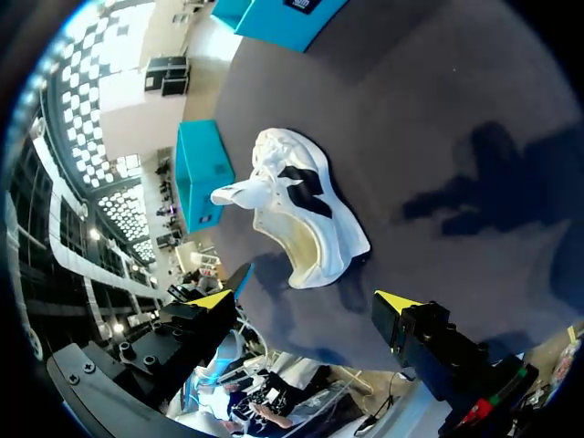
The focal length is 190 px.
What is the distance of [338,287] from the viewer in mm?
357

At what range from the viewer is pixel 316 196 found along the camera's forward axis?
10.43 inches

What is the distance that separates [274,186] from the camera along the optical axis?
25.6 cm

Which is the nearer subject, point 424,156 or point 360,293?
point 424,156

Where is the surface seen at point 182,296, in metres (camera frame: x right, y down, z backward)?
(-0.209, 0.123, -0.264)

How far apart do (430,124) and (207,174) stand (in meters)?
0.543

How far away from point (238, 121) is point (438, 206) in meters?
0.521

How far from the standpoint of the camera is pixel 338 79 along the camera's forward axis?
9.19 inches

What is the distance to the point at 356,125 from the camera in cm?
24.2

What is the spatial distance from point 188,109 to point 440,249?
569.8cm

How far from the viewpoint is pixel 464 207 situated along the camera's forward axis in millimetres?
166

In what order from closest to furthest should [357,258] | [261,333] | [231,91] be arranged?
[357,258] → [231,91] → [261,333]

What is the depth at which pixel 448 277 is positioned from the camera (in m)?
0.197

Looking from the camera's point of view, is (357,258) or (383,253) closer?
(383,253)

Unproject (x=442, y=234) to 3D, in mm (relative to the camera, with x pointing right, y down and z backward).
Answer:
(172, 12, -196)

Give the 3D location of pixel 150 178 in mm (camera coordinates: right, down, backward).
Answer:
(-6020, -1784, -5521)

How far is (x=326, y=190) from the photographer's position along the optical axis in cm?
28.5

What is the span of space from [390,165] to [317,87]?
18.3cm

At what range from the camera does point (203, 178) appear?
484mm

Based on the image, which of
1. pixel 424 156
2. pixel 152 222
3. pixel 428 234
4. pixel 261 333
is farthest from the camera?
pixel 152 222

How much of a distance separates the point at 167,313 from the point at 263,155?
25.8 centimetres

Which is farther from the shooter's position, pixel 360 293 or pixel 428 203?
pixel 360 293

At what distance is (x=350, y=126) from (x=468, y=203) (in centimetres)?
19.2
